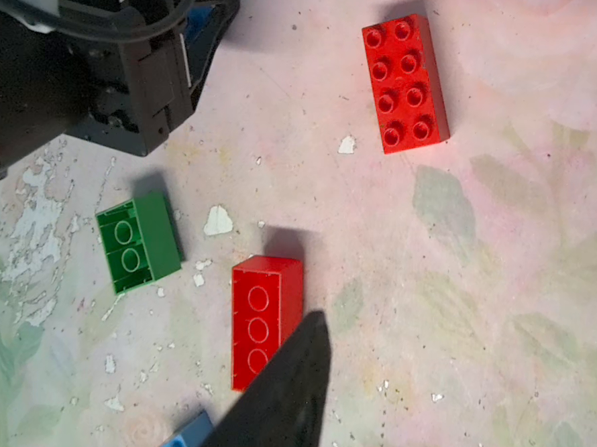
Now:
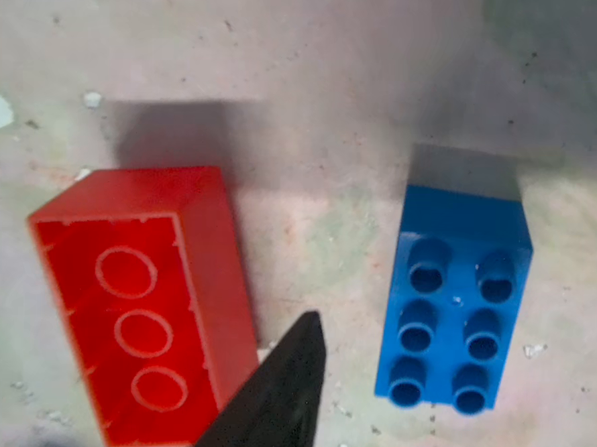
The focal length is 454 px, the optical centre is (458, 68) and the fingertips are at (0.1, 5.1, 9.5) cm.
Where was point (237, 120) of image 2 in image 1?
[311, 240]
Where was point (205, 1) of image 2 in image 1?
[308, 188]
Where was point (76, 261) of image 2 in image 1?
[242, 289]
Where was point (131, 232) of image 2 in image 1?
[263, 279]
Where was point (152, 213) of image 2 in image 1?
[272, 271]
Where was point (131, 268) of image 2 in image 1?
[260, 296]
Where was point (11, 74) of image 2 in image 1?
[236, 210]
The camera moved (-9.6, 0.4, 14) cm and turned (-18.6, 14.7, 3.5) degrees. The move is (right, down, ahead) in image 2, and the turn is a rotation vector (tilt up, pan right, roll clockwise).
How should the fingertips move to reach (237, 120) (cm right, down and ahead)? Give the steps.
In image 1: (311, 240)
Lens distortion: small, but non-square pixels can throw off triangulation
Depth by eye ≈ 11.5 cm
Right of the camera = (x - centre x) * depth / focal length = (237 - 458) * 11.5 / 454 = -5.6 cm
Down from the camera = (y - centre y) * depth / focal length = (120 - 68) * 11.5 / 454 = 1.3 cm
From the fingertips = (right, down, depth) - fingertips = (-5.6, 1.3, 11.5) - (0.1, 5.1, 9.5) = (-5.7, -3.8, 2.0) cm
Would the fingertips close on that exact spot? no
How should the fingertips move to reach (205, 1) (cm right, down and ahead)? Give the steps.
In image 1: (308, 188)
Lens distortion: small, but non-square pixels can throw off triangulation
Depth by eye ≈ 10.7 cm
Right of the camera = (x - centre x) * depth / focal length = (205 - 458) * 10.7 / 454 = -6.0 cm
Down from the camera = (y - centre y) * depth / focal length = (1 - 68) * 10.7 / 454 = -1.6 cm
From the fingertips = (right, down, depth) - fingertips = (-6.0, -1.6, 10.7) - (0.1, 5.1, 9.5) = (-6.1, -6.7, 1.2) cm
Would the fingertips close on that exact spot? no
